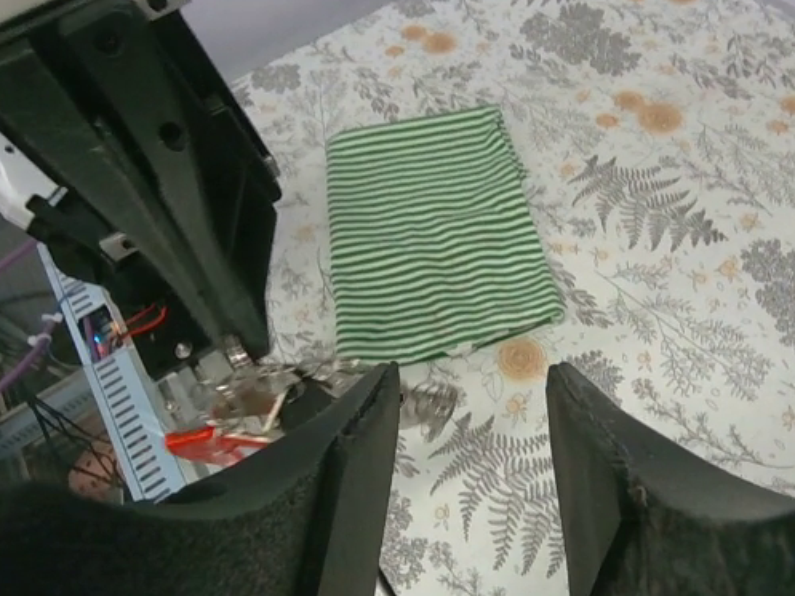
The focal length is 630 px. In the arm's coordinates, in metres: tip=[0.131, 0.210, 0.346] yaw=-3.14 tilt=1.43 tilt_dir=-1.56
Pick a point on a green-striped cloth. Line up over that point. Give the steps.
Green-striped cloth: at (442, 272)
Where the gripper would land: (526, 578)
Offset right in the image ≈ -0.065 m
Offset up in the image ≈ 0.253 m
Image right, in the arm's axes = (cos(yaw), sin(yaw)) = (cos(-3.14), sin(-3.14)) = (-1.000, -0.002)
Image up, in the arm's axes = (-sin(yaw), cos(yaw)) = (0.002, -1.000)
Move = offset right × image right + offset up × image up = -0.065 × (-1.000, -0.002) + 0.253 × (0.002, -1.000) = (0.066, -0.253) m
Target = tip + move = (0.131, 0.210) + (0.066, -0.253) = (0.197, -0.043) m
Length of the move = √(0.066² + (-0.253)²) = 0.261 m
Lined up before moving (within 0.02 m)? 0.261 ≥ 0.02, so no
